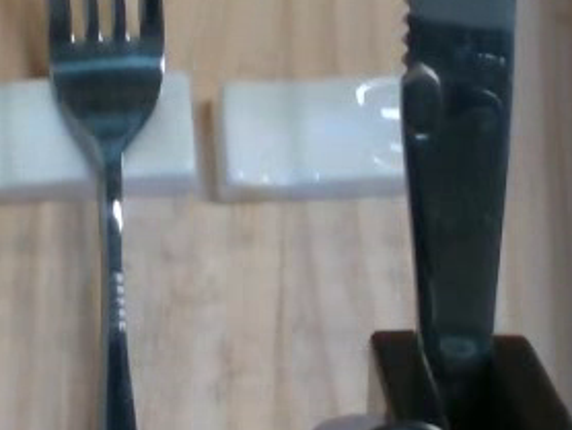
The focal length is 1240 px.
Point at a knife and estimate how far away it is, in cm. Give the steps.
Location: (457, 79)
Opposite edges: (406, 40), (513, 45)
Size in pixels = √((513 - 406)² + (45 - 40)²) = 107 px
Physical size ≈ 1.4 cm
Depth = focal length · physical size / size in pixels = 1240 · 1.4 / 107 = 16.2 cm
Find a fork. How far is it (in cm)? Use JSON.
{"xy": [105, 77], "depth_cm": 35.4}
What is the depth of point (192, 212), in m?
0.369
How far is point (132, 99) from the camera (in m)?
0.354
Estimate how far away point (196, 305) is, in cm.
36.2
